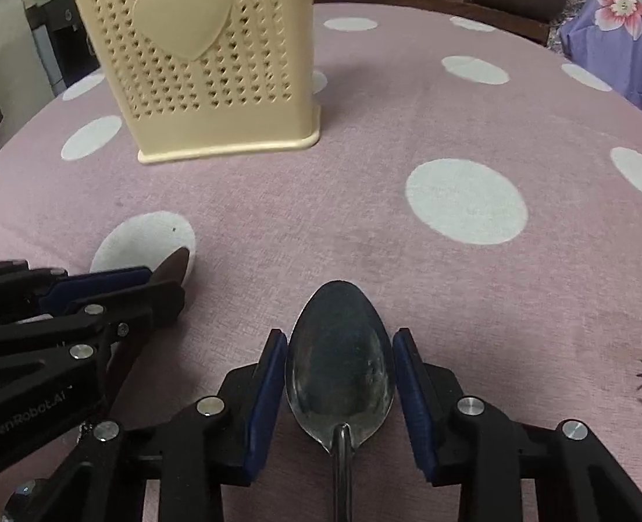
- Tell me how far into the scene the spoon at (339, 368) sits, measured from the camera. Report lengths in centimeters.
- About 11.0 centimeters
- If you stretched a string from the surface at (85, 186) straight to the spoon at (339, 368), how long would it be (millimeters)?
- About 234 millimeters
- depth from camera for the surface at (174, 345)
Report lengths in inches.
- About 5.7 inches
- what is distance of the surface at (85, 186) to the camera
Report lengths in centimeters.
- About 22.4 centimeters
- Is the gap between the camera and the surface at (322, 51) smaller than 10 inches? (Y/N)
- N
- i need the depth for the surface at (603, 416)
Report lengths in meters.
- About 0.106 meters
